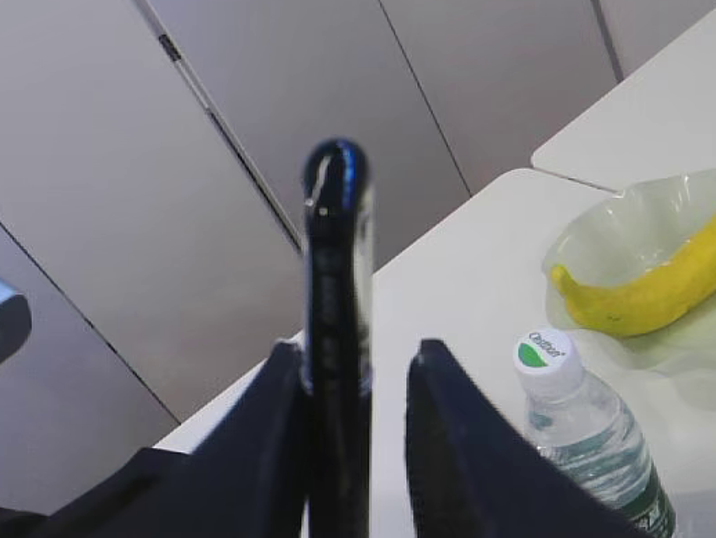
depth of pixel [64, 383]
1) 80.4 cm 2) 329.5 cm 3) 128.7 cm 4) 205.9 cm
3
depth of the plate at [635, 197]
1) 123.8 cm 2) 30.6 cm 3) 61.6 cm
3
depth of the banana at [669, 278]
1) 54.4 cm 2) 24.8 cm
1
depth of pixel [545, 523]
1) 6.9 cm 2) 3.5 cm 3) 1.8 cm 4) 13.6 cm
1
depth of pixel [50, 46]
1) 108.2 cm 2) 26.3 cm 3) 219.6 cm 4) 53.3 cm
1
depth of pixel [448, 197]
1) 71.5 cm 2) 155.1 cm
2
